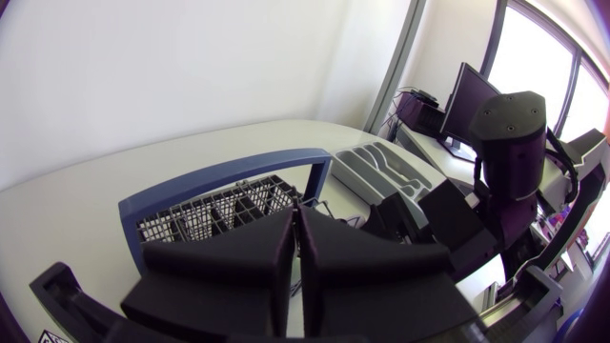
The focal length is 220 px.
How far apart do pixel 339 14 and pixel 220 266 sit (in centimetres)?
93.2

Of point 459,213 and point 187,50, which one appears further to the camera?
point 187,50

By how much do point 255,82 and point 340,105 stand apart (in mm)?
586

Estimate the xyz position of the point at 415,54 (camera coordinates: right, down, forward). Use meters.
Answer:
(1.109, -0.939, 1.636)

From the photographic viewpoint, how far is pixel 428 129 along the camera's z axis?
122.7 cm

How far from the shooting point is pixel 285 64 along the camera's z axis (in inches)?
27.60

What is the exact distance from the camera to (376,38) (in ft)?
3.281

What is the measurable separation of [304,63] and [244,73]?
0.262m

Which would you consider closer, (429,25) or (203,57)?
(203,57)

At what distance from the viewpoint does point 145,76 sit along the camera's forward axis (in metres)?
0.397

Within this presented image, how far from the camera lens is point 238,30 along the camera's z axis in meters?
0.510

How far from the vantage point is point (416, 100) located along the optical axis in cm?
118.4

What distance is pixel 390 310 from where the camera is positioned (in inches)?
1.23

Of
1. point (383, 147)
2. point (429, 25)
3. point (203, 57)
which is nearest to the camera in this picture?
point (203, 57)

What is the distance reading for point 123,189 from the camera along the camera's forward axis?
334 mm

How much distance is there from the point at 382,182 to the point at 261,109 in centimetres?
46.8

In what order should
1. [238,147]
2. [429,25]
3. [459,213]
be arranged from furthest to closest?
[429,25] → [238,147] → [459,213]

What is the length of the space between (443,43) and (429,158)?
1481 mm

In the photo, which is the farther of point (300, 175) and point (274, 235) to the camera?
point (300, 175)

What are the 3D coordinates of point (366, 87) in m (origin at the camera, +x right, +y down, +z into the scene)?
(0.425, -0.412, 1.210)

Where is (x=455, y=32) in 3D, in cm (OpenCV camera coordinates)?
(155.6, -120.1, 142.6)

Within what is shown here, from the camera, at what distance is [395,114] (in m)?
1.414

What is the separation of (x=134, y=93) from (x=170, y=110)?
115 millimetres
